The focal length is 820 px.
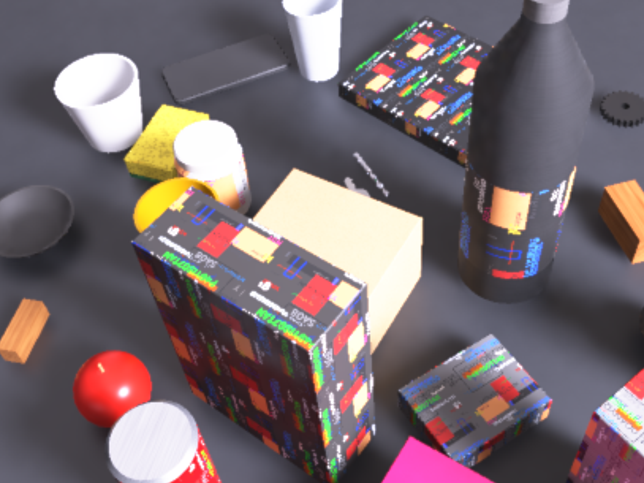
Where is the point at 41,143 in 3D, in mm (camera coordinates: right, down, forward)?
(-327, -115, 949)

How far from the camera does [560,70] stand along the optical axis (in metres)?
0.57

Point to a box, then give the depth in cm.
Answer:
(265, 331), 52.0 cm

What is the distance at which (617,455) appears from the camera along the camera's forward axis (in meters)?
0.52

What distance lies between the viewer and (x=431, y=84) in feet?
3.05

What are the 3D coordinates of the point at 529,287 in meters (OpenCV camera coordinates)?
(0.189, 0.042, 0.750)

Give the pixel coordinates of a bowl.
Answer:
(27,222)

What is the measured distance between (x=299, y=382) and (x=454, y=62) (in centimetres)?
53.5

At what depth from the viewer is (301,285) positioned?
0.53 meters

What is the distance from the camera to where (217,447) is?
69.8 cm

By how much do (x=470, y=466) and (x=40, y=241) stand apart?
487 millimetres

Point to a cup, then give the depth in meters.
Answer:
(100, 87), 0.940 meters

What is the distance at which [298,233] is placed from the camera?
0.72m

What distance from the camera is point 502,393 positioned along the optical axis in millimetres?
676

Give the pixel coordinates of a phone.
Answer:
[225, 68]

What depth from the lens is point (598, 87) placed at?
0.94m
